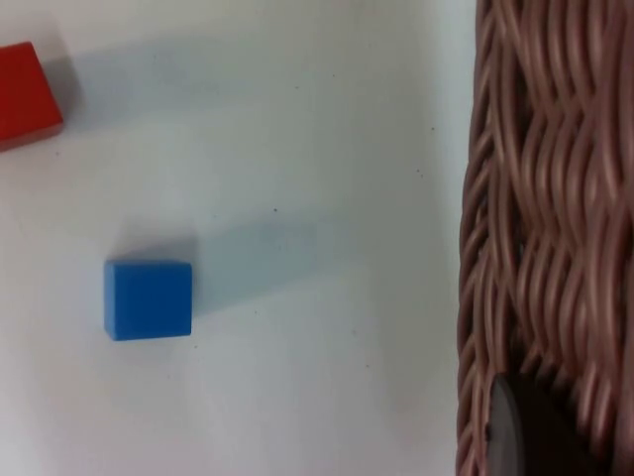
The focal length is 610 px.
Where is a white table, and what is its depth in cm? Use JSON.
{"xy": [317, 149], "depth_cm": 29.1}
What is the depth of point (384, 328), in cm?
30.8
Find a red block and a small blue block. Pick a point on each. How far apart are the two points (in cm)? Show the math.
Red block: at (27, 93), depth ≈ 21.1 cm
Small blue block: at (149, 298), depth ≈ 23.0 cm
Difference in the image plane ≈ 8.1 cm
Depth difference = 23.0 − 21.1 = 1.9 cm
Distance = √(difference in the image plane² + depth difference²) = √(8.1² + 1.9²) = 8.3 cm
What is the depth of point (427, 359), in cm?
31.9
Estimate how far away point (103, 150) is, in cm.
24.9
